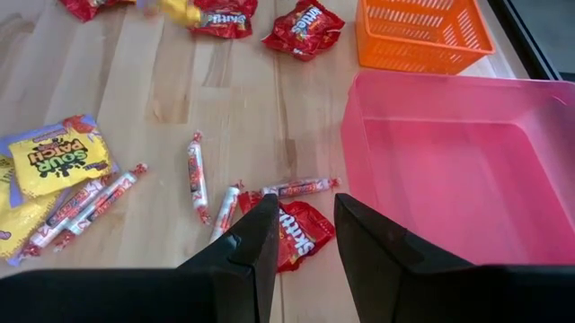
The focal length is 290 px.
**If the glossy red packet at pixel [306, 229] stays put, which way does the smooth pink basket at pixel [458, 140] go to reach it, right or left?**
left

**On screen, must the glossy red packet at pixel [306, 229] move down or up to reach the smooth pink basket at pixel [458, 140]?**
up

**do the fingertips undershoot the smooth pink basket at pixel [458, 140] when the gripper goes 140 mm forward? Return a boolean.**
true

